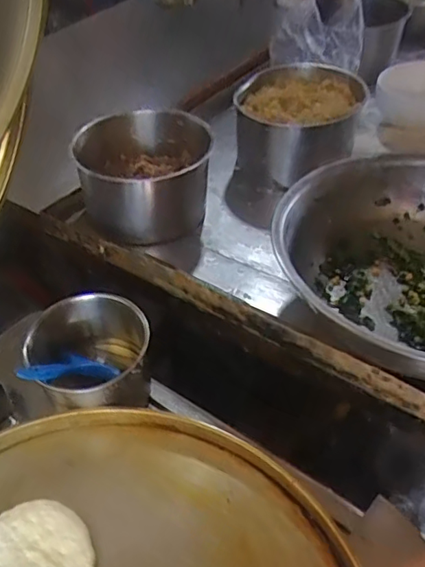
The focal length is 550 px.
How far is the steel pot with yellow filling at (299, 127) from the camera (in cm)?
94.5
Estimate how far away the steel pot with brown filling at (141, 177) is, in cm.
86.5
